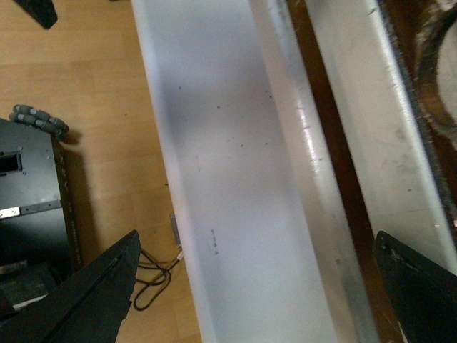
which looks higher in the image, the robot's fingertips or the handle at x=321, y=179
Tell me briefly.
In the image, the handle at x=321, y=179 appears higher than the robot's fingertips.
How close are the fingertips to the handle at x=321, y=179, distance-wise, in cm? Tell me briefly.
The handle at x=321, y=179 sits 4.0 cm from the gripper's fingertips.
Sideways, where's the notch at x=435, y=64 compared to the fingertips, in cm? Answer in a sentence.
The arm's lateral step to align the jaws with the notch at x=435, y=64 is 5.6 cm right.
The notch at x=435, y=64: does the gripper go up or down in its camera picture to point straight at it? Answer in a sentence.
In the wrist camera image, pointing straight at the notch at x=435, y=64 requires the gripper to move up.
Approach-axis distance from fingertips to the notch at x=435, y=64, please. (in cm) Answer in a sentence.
Only counting the approach direction, the notch at x=435, y=64 is forward of the fingertip plane by 1.7 cm.
